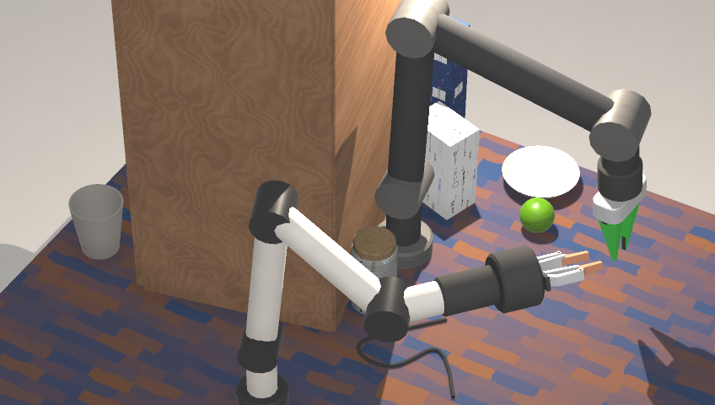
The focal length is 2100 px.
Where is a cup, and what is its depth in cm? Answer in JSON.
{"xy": [97, 219], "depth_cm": 326.5}
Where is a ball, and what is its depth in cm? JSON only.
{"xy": [537, 215], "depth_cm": 334.9}
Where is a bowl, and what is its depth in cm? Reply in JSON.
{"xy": [540, 171], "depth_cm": 349.2}
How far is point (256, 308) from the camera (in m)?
2.950
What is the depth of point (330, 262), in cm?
278.6
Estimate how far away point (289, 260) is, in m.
3.144
